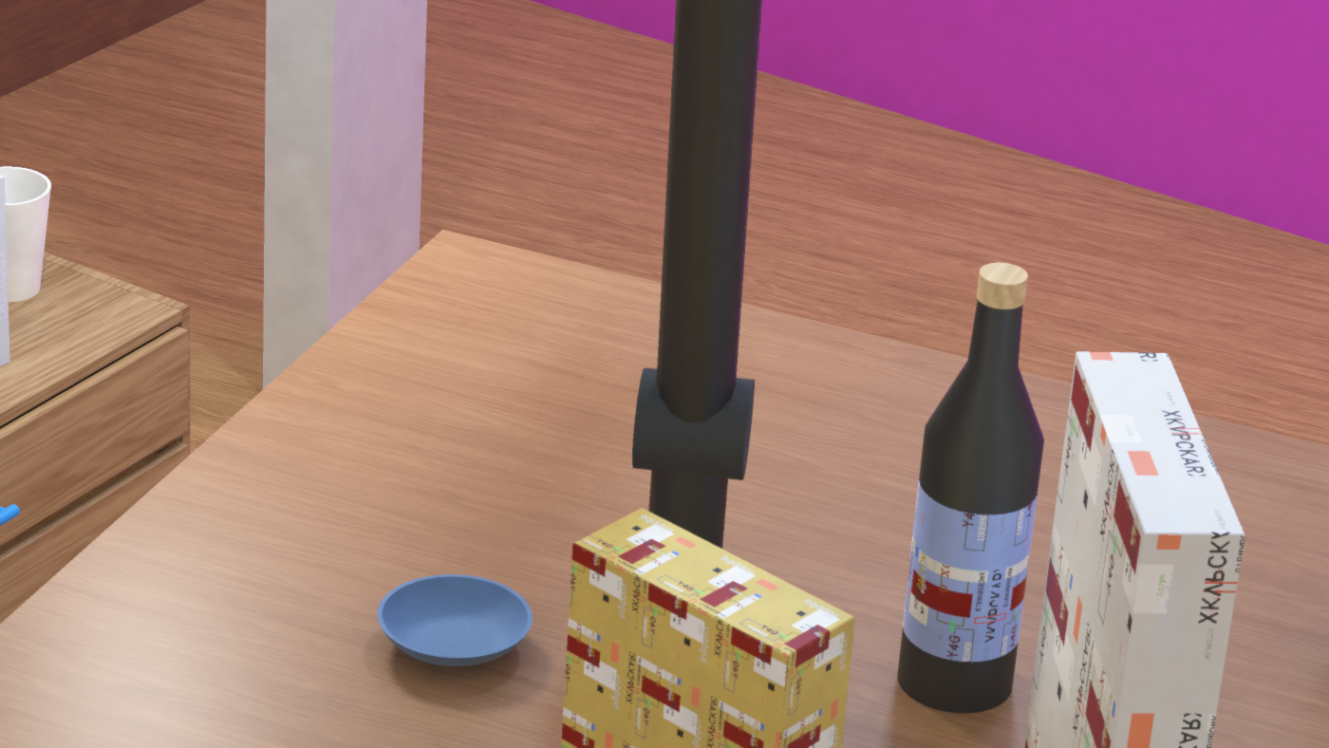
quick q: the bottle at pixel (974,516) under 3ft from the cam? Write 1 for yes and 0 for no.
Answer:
0
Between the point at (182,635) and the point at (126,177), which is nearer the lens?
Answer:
point at (182,635)
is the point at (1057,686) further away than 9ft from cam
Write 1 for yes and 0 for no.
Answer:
0
